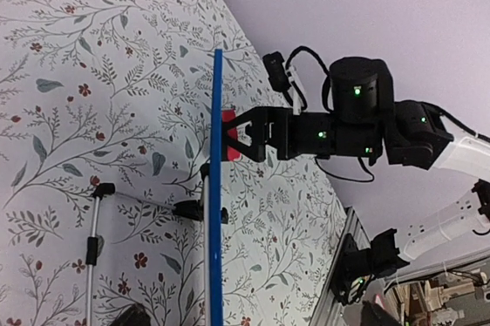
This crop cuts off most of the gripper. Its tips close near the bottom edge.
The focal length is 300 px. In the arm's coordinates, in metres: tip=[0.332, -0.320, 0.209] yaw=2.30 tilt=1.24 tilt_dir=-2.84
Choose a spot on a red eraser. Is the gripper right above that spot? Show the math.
Red eraser: at (231, 117)
Spot straight below the gripper: (74, 316)
Offset right in the image: about 0.117 m
Offset up in the image: about 0.269 m
Image right, in the arm's axes = (cos(yaw), sin(yaw)) = (cos(2.30), sin(2.30)) = (-0.666, 0.746)
Image up, in the arm's axes = (-sin(yaw), cos(yaw)) = (-0.746, -0.666)
Move = offset right * image right + offset up * image up = 0.117 * (-0.666, 0.746) + 0.269 * (-0.746, -0.666) = (-0.279, -0.092) m
Target = tip + move = (0.332, -0.320) + (-0.279, -0.092) = (0.053, -0.412) m
Length of the move = sqrt((-0.279)^2 + (-0.092)^2) = 0.294 m
Lined up (within 0.02 m)? 0.294 >= 0.02, so no
